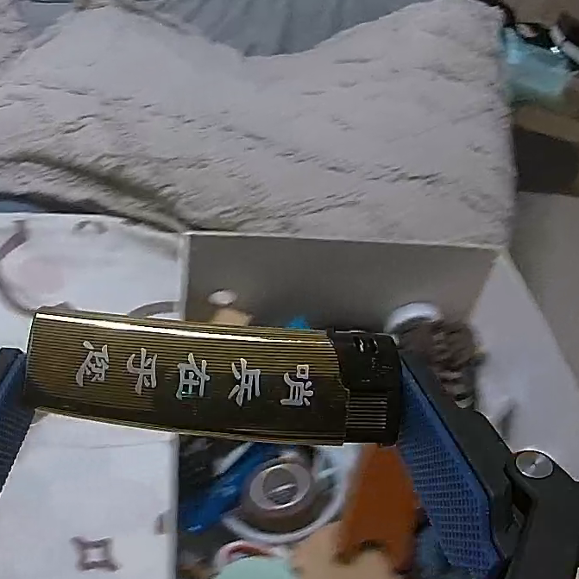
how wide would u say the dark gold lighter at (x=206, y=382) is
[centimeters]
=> Around 2.3 cm across.
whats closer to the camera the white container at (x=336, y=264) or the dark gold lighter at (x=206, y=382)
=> Pretty sure it's the dark gold lighter.
